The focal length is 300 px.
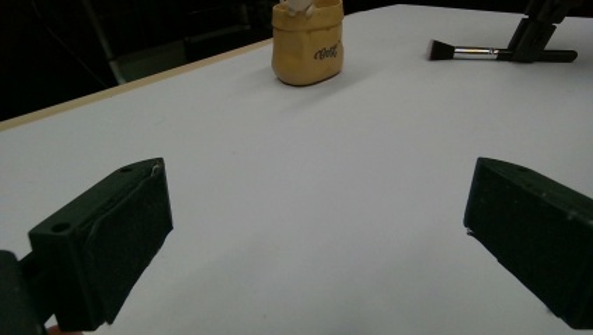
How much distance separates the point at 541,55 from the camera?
33.6 cm

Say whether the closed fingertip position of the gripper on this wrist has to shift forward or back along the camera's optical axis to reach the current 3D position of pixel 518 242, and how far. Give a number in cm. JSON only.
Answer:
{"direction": "back", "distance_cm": 3.7}

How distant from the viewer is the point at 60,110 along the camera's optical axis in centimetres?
39.4

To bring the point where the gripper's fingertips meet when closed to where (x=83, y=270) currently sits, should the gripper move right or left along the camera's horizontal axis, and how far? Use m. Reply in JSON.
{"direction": "left", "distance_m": 0.051}

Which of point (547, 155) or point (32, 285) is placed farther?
point (547, 155)

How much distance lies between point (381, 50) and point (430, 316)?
0.371m

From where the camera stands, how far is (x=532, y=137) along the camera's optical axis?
23.2 centimetres

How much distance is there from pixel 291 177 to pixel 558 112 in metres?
0.237

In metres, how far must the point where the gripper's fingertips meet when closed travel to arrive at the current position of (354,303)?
0.065

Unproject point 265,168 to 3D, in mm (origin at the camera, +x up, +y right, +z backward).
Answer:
(0, -24, -231)

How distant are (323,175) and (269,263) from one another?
0.259 feet

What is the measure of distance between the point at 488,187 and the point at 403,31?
478 millimetres

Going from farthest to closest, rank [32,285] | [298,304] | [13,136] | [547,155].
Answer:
[13,136], [547,155], [298,304], [32,285]

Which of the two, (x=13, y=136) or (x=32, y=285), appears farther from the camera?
(x=13, y=136)

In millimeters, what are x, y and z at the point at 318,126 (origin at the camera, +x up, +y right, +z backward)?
(37, 19, -272)

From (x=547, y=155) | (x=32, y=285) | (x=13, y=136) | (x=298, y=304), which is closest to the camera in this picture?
(x=32, y=285)

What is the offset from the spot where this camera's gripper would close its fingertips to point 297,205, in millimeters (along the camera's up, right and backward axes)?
(-17, -9, -82)

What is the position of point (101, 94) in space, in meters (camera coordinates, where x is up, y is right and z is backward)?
(0.106, -0.280, -0.433)

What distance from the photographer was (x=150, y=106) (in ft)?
1.123

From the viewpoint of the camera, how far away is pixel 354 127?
0.265 m

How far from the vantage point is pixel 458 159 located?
0.218 m

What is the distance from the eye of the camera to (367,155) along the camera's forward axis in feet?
0.761

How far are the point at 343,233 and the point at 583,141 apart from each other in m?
0.199

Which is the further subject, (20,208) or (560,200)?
(20,208)

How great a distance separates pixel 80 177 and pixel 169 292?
15.2 centimetres

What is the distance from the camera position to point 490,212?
8.5 cm

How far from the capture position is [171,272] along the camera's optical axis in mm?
163
